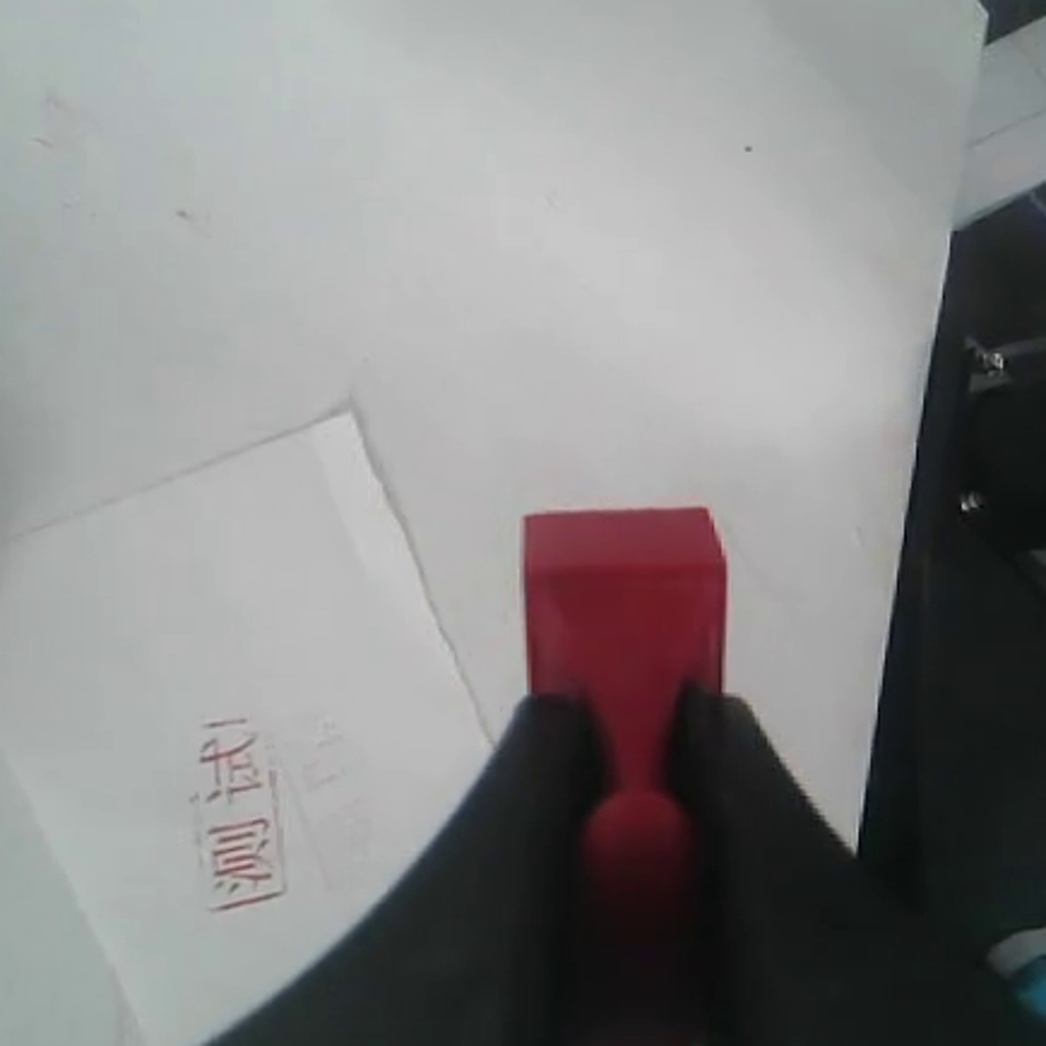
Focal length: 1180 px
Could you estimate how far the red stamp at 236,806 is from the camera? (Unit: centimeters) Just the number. 26.5
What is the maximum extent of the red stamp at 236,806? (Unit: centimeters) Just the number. 4.0
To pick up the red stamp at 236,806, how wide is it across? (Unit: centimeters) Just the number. 1.7
